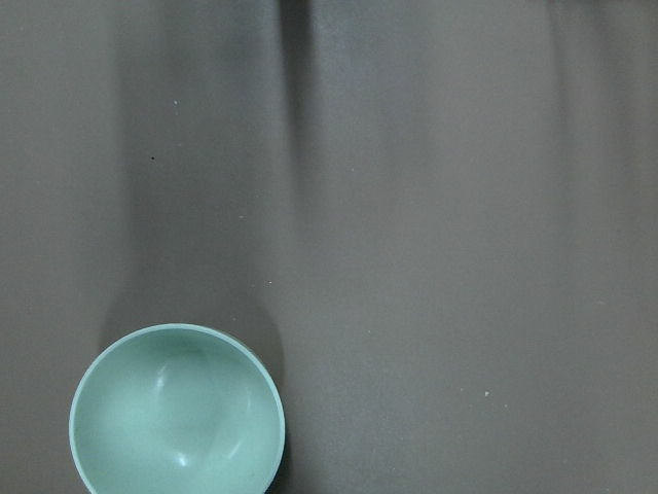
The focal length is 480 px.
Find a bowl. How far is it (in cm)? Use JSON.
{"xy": [177, 411], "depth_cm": 34.3}
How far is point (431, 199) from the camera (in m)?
0.350
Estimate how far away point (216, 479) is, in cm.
33.6
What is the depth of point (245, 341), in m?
0.351
